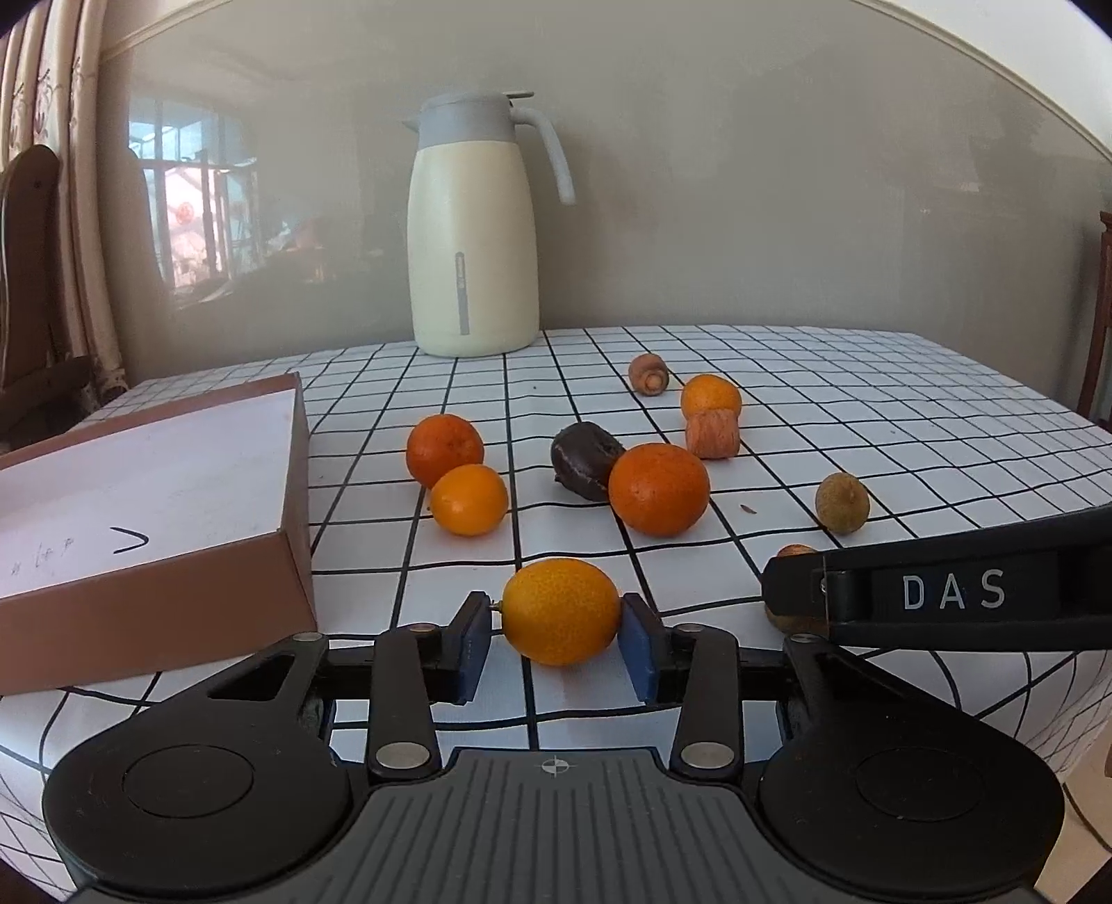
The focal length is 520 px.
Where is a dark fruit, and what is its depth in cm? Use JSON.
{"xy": [584, 453], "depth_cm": 23.8}
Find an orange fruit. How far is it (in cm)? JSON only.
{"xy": [658, 485], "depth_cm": 20.5}
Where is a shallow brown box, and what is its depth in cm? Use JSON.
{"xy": [156, 532], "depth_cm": 22.3}
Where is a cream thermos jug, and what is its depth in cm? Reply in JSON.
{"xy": [472, 233], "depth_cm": 44.2}
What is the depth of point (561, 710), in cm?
14.3
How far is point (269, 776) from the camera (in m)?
0.05
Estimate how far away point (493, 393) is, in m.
0.40
